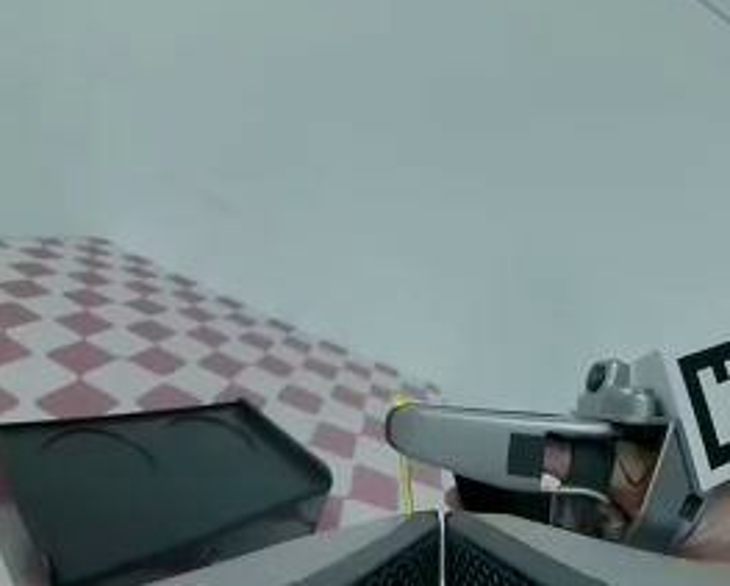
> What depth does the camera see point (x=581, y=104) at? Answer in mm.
937 millimetres
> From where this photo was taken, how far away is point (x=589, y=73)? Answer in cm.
92.6 centimetres
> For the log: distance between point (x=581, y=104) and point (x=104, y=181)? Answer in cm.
128.4 centimetres
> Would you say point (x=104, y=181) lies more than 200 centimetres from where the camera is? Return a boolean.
False
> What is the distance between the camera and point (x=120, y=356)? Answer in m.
0.564 metres
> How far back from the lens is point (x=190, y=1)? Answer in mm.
1002 millimetres
